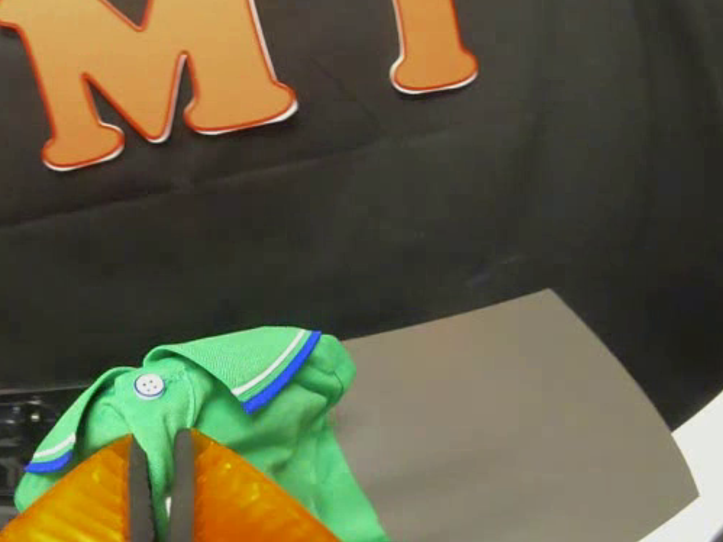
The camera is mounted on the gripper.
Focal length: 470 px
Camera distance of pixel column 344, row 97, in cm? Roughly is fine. 61
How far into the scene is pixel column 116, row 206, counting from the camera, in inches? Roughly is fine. 23
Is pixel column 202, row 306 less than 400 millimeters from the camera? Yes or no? No.
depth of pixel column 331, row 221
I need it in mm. 703
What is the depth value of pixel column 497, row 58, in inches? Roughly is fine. 26
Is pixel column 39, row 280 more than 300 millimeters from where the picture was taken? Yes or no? Yes.
